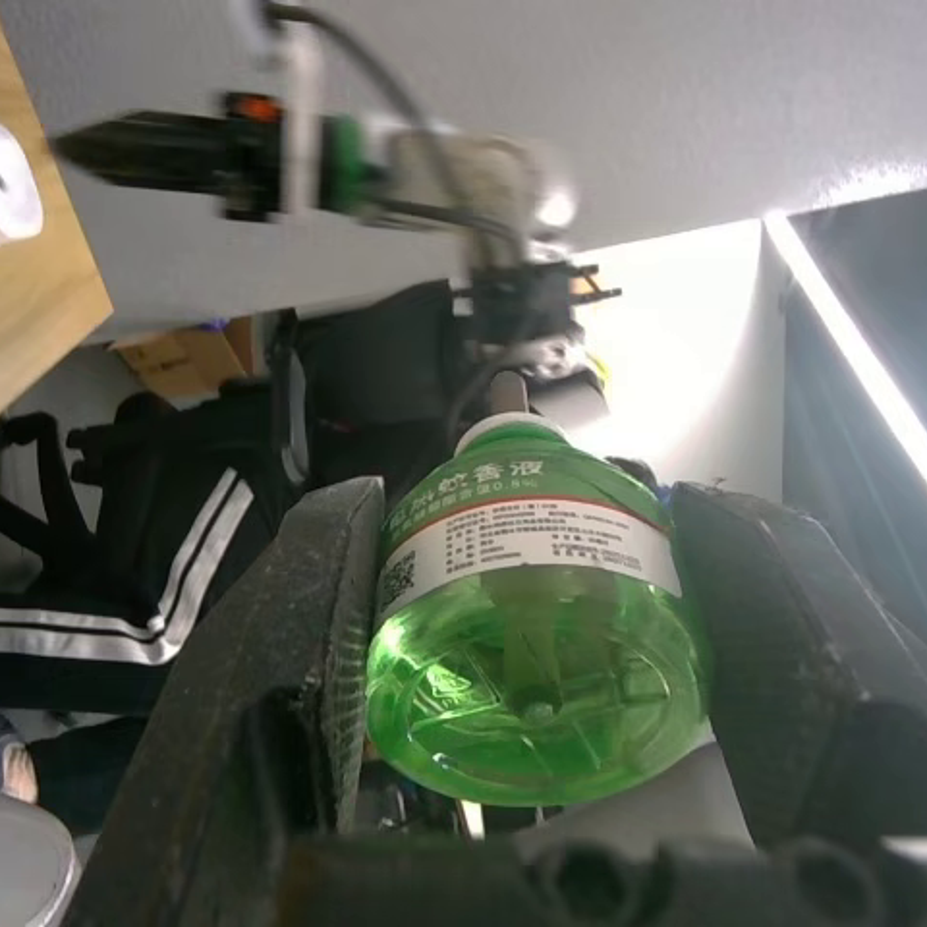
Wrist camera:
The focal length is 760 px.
A grasp on the green liquid bottle requires a jaw opening of about 0.035 meters.
At its longest, the green liquid bottle measures roughly 0.056 meters.
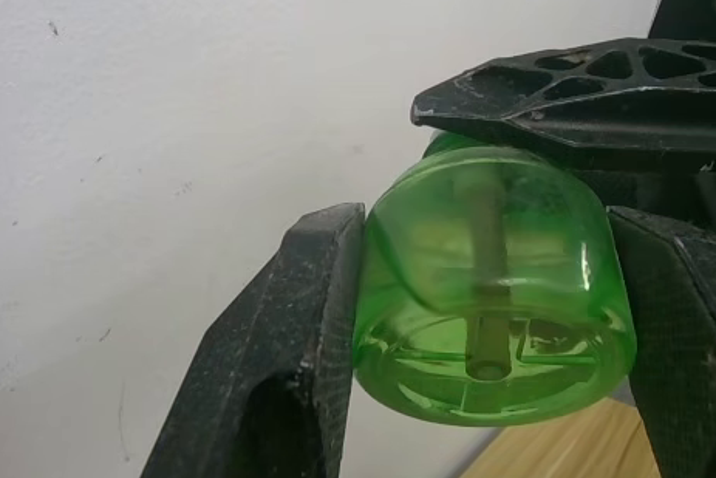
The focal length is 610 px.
A grasp on the green bottle requires a jaw opening of about 0.039 meters.
